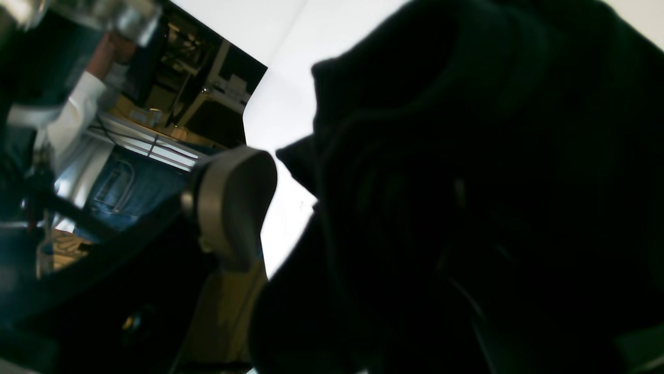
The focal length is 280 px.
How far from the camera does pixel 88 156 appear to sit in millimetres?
728

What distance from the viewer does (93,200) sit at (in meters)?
0.731

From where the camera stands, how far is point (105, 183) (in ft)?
2.453

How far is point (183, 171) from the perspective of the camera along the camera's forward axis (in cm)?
86.4

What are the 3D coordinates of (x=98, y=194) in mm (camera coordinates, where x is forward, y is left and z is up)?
(739, 612, -17)

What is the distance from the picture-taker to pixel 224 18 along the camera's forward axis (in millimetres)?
691

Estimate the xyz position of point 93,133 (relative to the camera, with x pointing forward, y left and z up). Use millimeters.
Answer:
(738, 627, 140)

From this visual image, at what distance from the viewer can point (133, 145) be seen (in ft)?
2.586

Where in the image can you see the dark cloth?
(466, 208)

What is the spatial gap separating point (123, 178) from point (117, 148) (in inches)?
3.22

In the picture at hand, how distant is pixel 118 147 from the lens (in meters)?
0.770

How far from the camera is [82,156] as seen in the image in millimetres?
720
